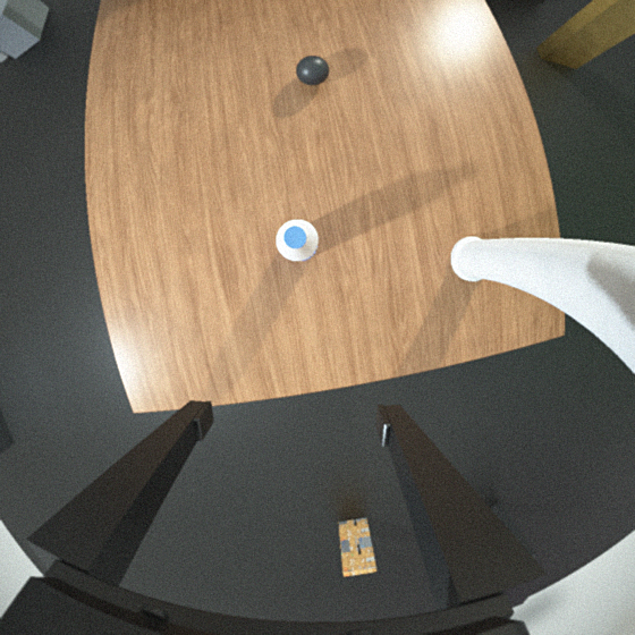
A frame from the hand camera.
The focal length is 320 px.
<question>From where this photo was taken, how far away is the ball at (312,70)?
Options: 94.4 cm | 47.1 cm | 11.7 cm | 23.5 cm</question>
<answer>47.1 cm</answer>
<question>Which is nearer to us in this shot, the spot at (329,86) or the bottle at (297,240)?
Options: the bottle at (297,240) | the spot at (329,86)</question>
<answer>the bottle at (297,240)</answer>
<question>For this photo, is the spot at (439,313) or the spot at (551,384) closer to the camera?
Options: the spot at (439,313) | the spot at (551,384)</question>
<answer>the spot at (439,313)</answer>
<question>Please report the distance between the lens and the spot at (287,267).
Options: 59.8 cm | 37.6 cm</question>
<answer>59.8 cm</answer>
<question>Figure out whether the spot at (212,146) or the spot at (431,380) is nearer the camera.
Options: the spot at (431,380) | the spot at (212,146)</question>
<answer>the spot at (212,146)</answer>
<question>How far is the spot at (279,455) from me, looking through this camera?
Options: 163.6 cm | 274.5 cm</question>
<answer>163.6 cm</answer>
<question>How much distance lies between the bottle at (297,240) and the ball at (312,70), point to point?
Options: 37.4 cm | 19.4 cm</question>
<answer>37.4 cm</answer>
